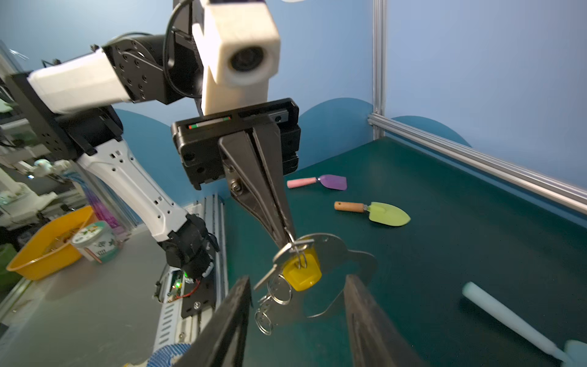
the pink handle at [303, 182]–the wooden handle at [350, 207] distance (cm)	19.5
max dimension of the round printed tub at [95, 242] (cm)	11.4
